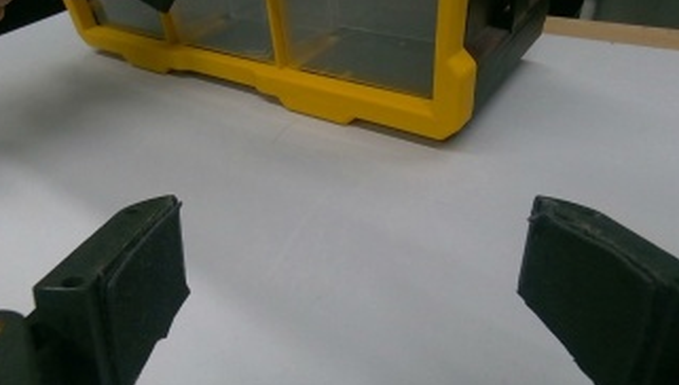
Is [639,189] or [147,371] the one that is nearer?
[147,371]

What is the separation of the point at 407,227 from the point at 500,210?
48 mm

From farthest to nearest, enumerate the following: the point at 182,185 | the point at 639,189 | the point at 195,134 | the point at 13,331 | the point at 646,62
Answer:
the point at 646,62, the point at 195,134, the point at 182,185, the point at 639,189, the point at 13,331

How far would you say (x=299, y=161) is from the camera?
10.93 inches

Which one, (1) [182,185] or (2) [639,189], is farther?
(1) [182,185]

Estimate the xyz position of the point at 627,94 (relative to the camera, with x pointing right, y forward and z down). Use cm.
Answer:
(18.6, 30.8, -6.3)

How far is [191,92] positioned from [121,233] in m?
0.309

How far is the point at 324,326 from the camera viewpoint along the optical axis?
186 millimetres

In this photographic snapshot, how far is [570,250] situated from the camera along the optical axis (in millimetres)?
86

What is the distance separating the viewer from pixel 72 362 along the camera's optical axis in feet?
0.211

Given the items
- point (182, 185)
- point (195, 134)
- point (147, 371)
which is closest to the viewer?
point (147, 371)

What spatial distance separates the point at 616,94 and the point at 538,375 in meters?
0.223

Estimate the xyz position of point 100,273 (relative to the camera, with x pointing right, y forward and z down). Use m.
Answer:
(-0.036, 0.066, 0.012)

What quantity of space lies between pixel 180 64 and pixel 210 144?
0.115m

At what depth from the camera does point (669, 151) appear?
25.8 cm

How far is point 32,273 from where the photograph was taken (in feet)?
0.720

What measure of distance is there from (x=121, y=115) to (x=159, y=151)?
0.070m

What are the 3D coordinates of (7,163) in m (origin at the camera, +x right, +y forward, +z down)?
(-0.226, 0.301, -0.020)

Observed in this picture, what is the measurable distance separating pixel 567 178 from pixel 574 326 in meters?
0.182

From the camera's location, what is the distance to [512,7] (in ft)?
0.893

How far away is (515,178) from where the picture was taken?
9.86 inches

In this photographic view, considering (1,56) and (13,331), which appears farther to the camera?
(1,56)

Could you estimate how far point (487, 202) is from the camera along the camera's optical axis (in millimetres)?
237
